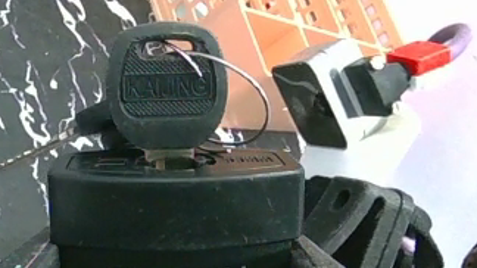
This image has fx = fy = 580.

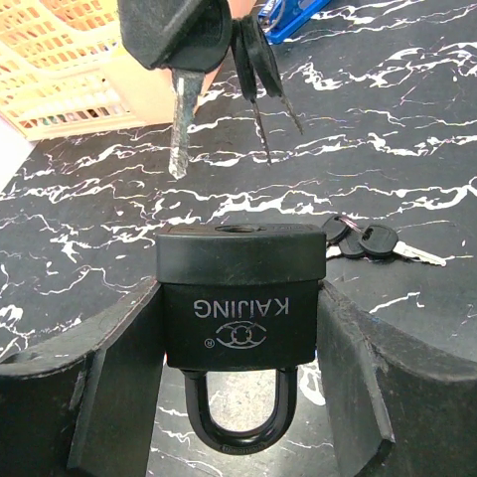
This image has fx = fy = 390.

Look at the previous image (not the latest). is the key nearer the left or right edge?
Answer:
left
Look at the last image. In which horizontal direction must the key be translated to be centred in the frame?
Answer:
left
